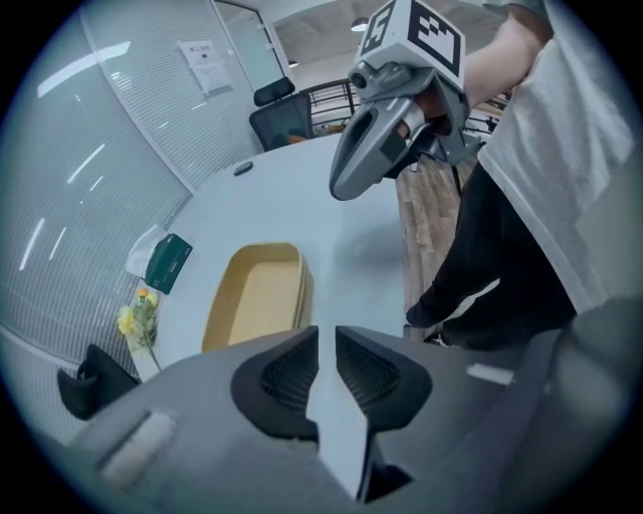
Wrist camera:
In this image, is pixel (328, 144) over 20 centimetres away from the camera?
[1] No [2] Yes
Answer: [2]
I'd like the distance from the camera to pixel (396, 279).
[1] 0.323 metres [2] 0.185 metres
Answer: [2]
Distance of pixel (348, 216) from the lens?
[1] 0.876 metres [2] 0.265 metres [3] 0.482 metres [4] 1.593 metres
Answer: [2]
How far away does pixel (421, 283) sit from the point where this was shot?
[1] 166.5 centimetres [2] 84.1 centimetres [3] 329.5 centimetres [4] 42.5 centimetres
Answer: [2]
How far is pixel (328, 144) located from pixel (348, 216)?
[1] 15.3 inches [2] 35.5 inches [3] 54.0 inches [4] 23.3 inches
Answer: [1]
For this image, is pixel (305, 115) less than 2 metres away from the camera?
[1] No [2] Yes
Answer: [2]
